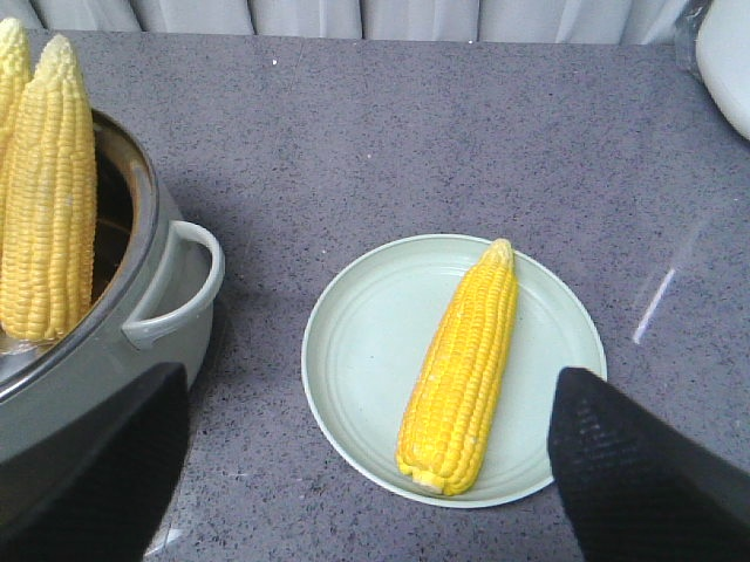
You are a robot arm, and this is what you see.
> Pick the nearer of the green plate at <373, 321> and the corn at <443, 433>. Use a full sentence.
Checking the green plate at <373, 321> against the corn at <443, 433>, the one with less depth is the corn.
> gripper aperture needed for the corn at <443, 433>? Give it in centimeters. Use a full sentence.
The breadth of the corn at <443, 433> is about 4.6 centimeters.
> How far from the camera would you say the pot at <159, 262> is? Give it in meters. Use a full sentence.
From the viewpoint of this photo, the pot at <159, 262> is 0.308 meters away.
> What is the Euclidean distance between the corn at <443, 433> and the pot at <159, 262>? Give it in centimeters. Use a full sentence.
The distance separating the corn at <443, 433> and the pot at <159, 262> is roughly 18.0 centimeters.
